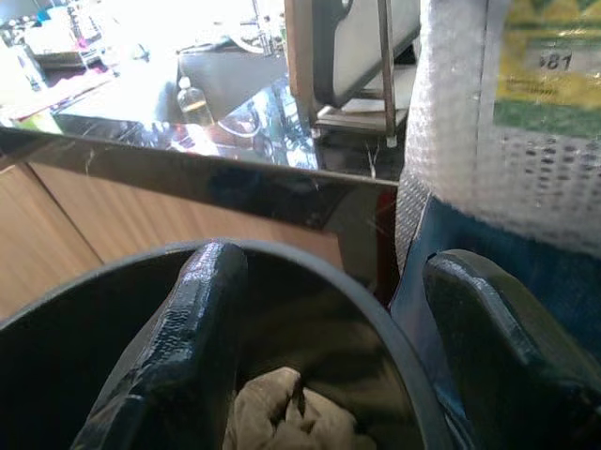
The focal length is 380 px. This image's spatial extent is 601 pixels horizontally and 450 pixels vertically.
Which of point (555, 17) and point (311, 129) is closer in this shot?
point (555, 17)

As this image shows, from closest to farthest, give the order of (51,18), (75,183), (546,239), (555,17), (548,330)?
1. (548,330)
2. (555,17)
3. (546,239)
4. (75,183)
5. (51,18)

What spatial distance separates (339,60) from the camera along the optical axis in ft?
1.187

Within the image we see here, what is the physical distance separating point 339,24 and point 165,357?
13.58 inches

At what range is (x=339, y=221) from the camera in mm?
482

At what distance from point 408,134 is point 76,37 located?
4.358 feet

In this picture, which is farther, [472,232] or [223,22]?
[223,22]

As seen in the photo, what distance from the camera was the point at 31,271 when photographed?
107.2 centimetres

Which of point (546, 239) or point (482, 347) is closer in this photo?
point (482, 347)

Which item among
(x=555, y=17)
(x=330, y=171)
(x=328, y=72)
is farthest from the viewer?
(x=330, y=171)

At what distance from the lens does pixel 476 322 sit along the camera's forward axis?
2.98 inches

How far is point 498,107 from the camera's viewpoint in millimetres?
182

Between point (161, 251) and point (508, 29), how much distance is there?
240 mm

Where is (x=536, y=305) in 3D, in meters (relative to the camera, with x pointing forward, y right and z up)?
(0.070, 0.043, -0.015)

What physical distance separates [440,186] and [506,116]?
69 millimetres

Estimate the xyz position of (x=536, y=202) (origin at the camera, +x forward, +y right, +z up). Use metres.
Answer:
(0.202, 0.124, 0.011)

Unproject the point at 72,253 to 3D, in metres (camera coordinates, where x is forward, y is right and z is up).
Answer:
(1.119, -0.672, -0.090)

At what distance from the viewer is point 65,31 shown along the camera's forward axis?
1226 millimetres

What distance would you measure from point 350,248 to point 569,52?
368 millimetres

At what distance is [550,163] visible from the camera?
0.184 metres

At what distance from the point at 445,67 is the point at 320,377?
0.236m

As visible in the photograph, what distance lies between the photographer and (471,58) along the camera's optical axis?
0.176 m

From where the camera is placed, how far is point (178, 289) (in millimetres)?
74
